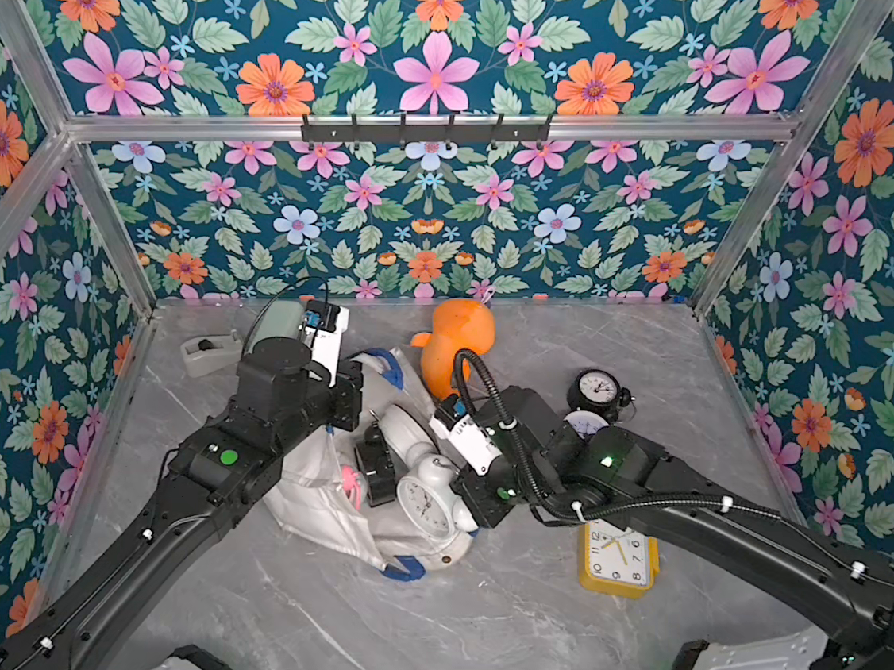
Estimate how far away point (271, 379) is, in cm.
52.9
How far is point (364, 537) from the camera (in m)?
0.752
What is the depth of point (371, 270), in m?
1.211
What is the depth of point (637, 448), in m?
0.529
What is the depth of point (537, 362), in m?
1.142
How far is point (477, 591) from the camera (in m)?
0.868
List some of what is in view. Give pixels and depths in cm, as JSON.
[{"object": "small white grey device", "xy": [202, 359], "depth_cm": 109.3}]
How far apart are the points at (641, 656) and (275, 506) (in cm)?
56.2
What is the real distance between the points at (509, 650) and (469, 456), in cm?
34.0
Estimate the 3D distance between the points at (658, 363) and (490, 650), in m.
0.631
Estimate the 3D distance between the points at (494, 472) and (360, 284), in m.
0.677
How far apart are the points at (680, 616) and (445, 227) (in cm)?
75.8
